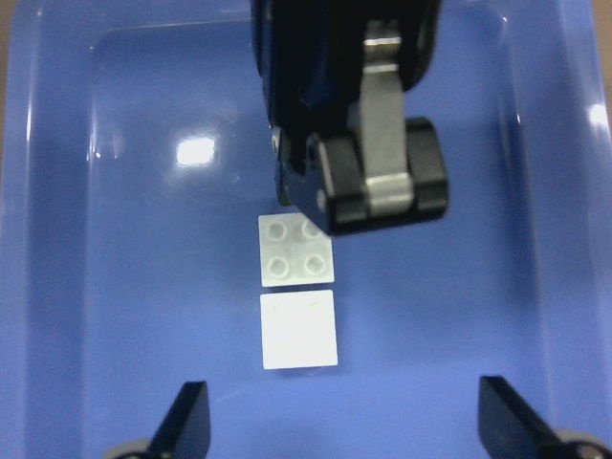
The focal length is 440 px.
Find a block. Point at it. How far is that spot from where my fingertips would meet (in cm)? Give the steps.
Where the fingertips would meet: pixel (340, 389), depth ≈ 16.0 cm
Block: pixel (298, 320), depth ≈ 19.3 cm
Ahead = object depth − fingertip depth = 19.3 − 16.0 = 3.3 cm
Right of the fingertips ≈ -1.6 cm
Down from the fingertips ≈ -1.8 cm
Total distance = √(ahead² + right² + down²) = √(3.3² + (-1.6)² + (-1.8)²) = 4.1 cm
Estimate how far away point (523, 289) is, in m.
0.209
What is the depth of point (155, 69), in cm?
23.3
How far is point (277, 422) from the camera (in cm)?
20.8
